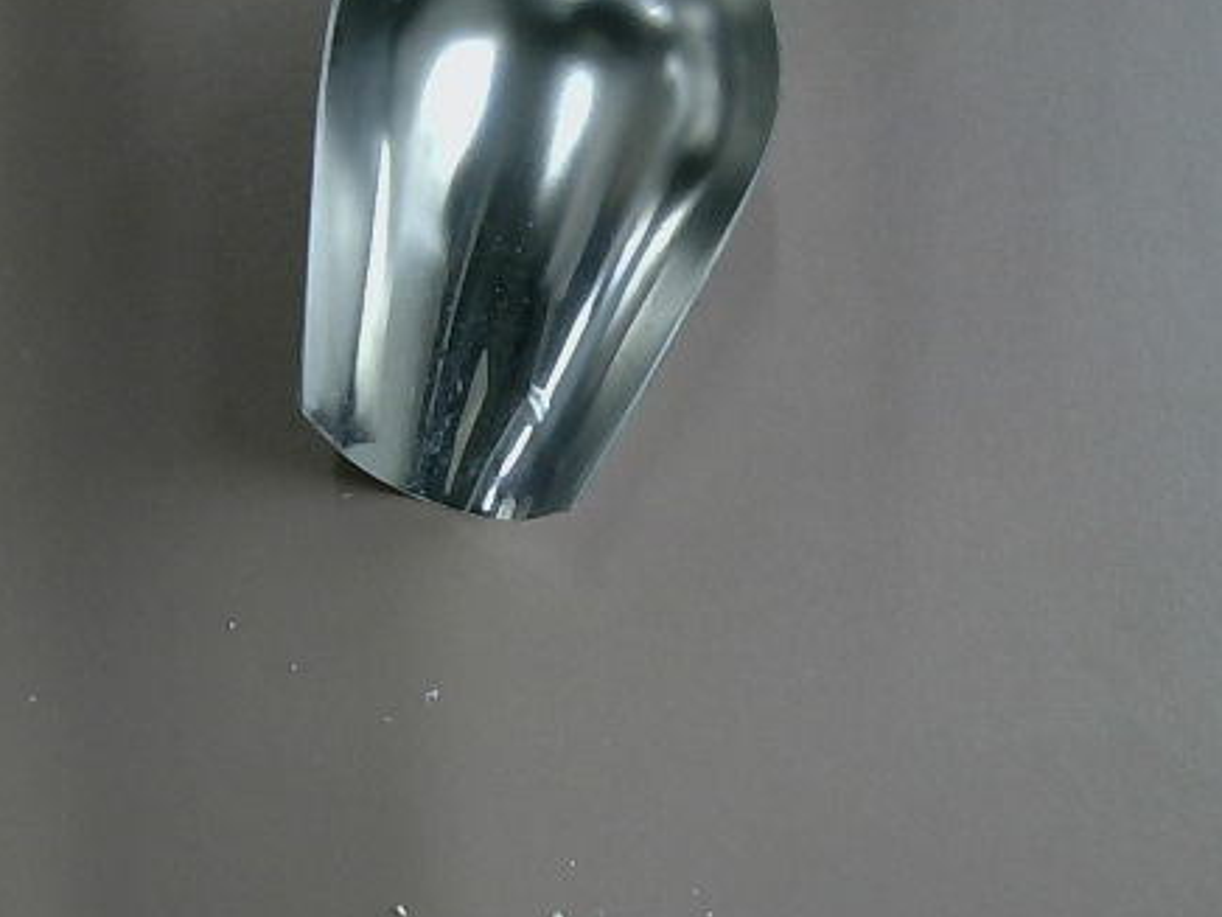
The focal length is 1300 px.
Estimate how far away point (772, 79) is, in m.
0.27
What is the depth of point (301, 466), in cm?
32.1
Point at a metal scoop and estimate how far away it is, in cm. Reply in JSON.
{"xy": [542, 203], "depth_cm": 29.2}
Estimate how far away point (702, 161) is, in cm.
28.7
